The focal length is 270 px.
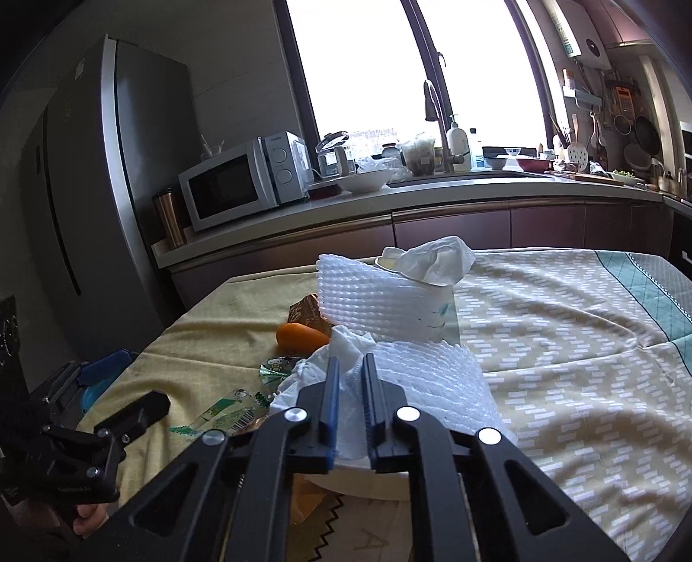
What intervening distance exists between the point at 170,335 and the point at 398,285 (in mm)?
381

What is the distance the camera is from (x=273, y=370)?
224mm

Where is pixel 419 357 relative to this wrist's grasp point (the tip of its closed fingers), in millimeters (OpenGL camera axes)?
(42, 2, -24)

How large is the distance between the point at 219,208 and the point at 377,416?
96.8 centimetres

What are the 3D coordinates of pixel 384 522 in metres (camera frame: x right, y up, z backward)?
(0.021, -0.129, -0.112)

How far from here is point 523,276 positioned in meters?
0.302

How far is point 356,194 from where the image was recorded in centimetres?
75.2

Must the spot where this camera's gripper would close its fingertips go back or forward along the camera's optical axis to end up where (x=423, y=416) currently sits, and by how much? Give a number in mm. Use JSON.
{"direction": "back", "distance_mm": 54}

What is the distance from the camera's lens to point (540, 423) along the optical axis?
5.31 inches

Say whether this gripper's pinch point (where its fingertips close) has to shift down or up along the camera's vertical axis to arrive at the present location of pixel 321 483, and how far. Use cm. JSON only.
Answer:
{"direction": "down", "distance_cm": 6.8}

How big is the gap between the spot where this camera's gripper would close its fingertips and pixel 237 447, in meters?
0.071

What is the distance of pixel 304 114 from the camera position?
104.7 centimetres

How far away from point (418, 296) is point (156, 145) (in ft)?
3.634

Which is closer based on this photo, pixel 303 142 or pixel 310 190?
pixel 310 190

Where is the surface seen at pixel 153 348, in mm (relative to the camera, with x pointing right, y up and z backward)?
(-316, -80, -344)

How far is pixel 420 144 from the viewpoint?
94.1 cm

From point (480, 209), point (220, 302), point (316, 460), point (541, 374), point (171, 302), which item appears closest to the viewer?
point (316, 460)

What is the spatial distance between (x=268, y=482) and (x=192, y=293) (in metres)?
0.883

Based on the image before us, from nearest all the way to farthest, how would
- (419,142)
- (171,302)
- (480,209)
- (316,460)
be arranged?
1. (316,460)
2. (480,209)
3. (171,302)
4. (419,142)

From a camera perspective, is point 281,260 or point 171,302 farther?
point 171,302

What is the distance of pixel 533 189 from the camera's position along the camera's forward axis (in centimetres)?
56.9

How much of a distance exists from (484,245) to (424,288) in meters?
0.583

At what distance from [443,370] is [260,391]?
172 millimetres

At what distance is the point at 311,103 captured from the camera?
3.428 feet

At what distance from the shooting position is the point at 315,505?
4.83 inches

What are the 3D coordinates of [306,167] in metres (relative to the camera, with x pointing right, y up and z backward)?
(-0.161, 0.520, -0.944)

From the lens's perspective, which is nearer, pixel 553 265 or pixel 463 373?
pixel 463 373
